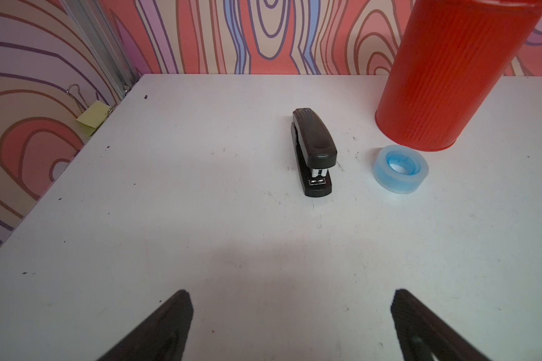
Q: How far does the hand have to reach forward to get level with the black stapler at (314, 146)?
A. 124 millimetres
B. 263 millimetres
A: A. 124 millimetres
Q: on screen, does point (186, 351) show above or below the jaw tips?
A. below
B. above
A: A. below
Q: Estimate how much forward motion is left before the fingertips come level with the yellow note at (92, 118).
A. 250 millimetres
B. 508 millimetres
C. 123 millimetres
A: A. 250 millimetres
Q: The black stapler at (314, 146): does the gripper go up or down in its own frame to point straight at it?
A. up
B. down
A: A. up
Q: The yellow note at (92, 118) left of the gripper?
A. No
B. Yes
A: B. Yes
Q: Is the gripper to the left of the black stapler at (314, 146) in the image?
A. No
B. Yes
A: B. Yes
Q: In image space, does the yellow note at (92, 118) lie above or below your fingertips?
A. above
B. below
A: A. above
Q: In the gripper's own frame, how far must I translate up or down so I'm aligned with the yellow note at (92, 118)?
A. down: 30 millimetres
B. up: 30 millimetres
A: B. up: 30 millimetres
